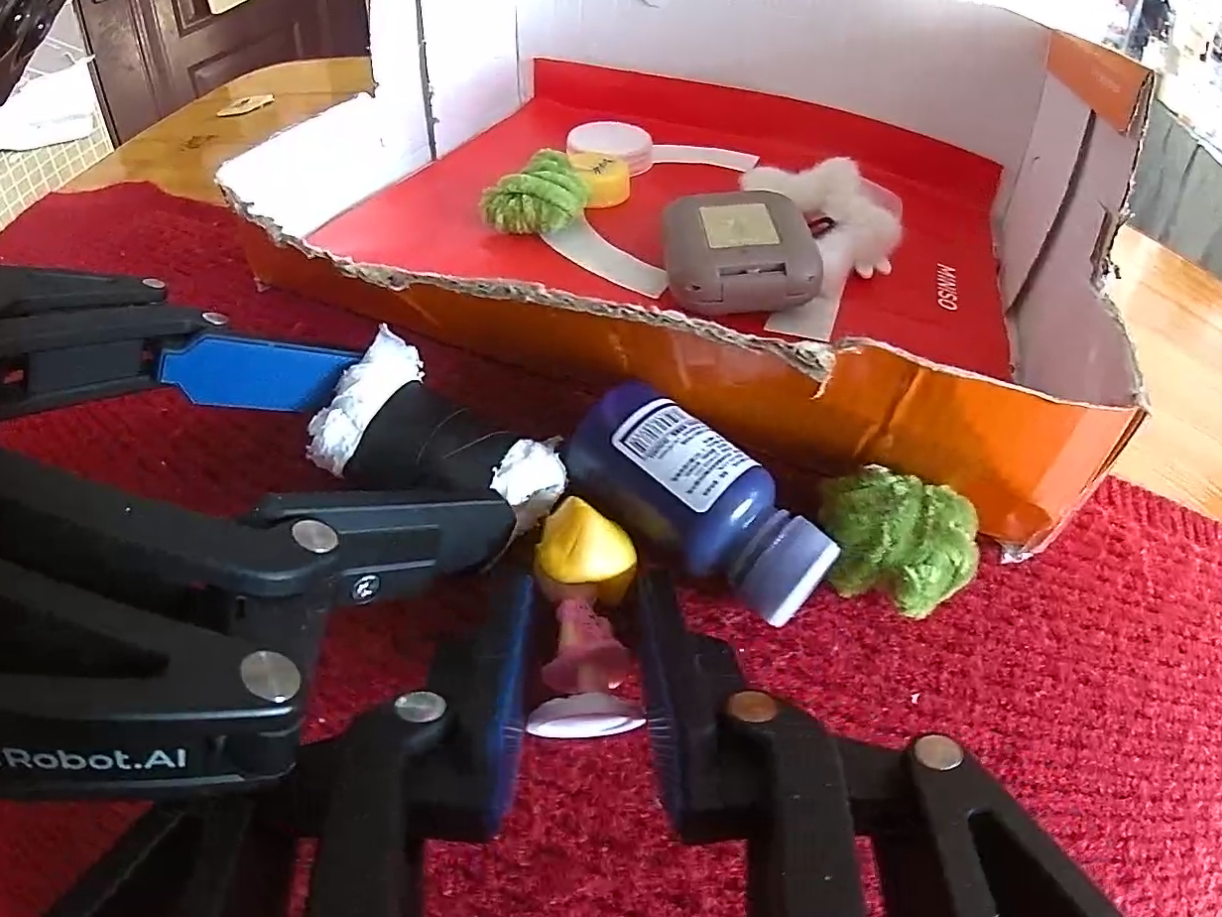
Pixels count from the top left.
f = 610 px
[request] Which side of the purple bottle near (654,464), right or left, should a spoon go if it must sit between the purple bottle near (654,464) and the green scrunchie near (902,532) in the picture?
[reply] right
[request] If you edit the photo so the purple bottle near (654,464) and the green scrunchie trade places, would the green scrunchie then be on the left or right of the purple bottle near (654,464)?
[reply] left
